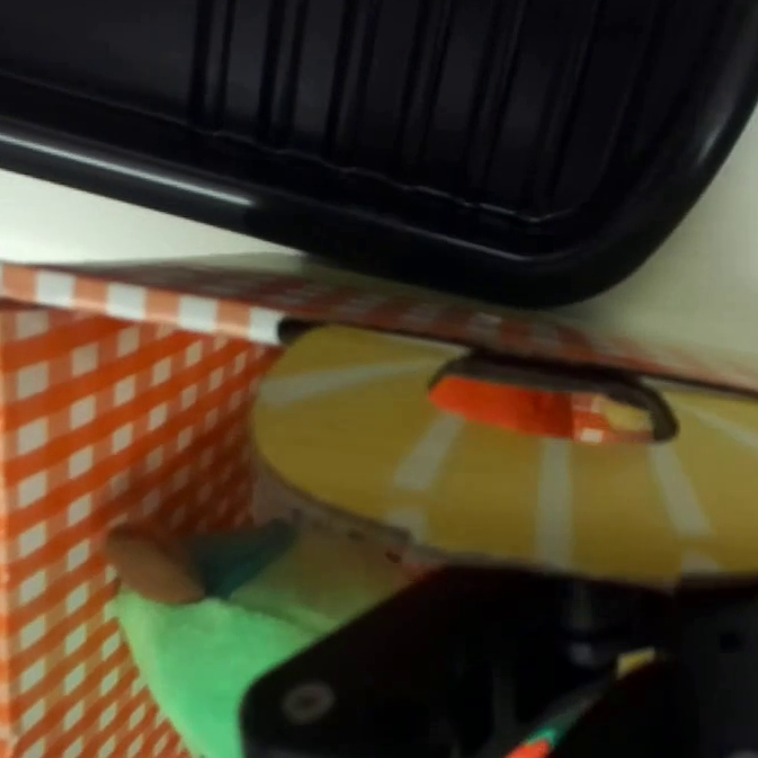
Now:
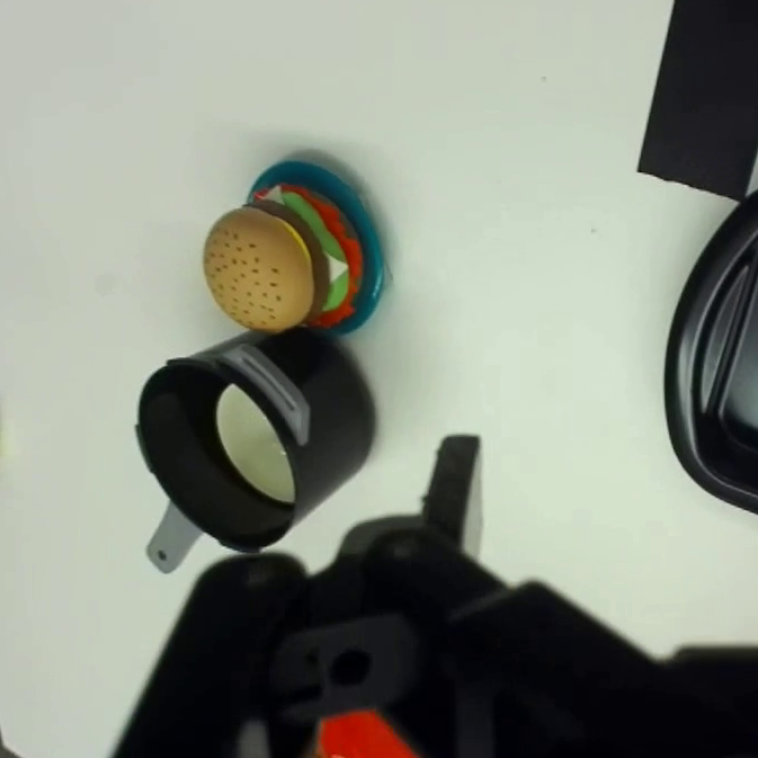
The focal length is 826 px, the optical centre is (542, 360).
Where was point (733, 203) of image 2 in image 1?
out of view
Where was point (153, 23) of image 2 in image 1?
out of view
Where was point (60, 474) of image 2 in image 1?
out of view
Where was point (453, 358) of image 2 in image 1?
out of view
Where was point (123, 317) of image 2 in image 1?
out of view
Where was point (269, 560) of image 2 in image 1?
on the gripper
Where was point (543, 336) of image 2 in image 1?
out of view
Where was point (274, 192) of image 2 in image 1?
out of view
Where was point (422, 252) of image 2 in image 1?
out of view
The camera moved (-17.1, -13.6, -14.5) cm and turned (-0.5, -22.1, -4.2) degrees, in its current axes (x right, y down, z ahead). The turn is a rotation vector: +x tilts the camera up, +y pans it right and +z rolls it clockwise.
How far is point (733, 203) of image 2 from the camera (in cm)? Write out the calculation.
Match in image 1: out of view, so can't triangulate
Estimated depth ≈ 36.5 cm
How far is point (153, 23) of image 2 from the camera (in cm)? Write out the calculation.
Match in image 1: out of view, so can't triangulate
Estimated depth ≈ 47.2 cm
